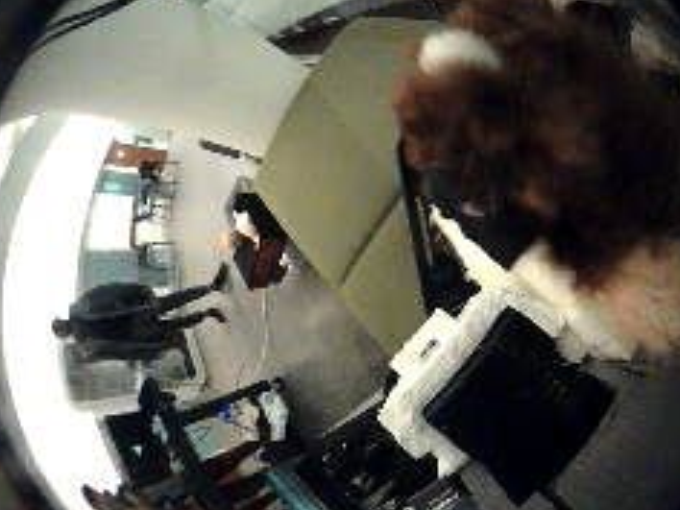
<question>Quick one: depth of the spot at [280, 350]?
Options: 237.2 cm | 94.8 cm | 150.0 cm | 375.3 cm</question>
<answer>150.0 cm</answer>
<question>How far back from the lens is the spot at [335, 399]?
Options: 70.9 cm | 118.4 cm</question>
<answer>118.4 cm</answer>
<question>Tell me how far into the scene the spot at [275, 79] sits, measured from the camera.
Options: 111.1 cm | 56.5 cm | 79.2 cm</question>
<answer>79.2 cm</answer>
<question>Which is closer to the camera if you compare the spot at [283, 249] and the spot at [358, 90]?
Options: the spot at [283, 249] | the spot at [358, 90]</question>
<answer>the spot at [358, 90]</answer>
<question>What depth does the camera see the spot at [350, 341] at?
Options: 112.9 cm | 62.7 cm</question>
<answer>112.9 cm</answer>
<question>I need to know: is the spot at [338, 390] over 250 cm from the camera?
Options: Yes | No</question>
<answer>No</answer>
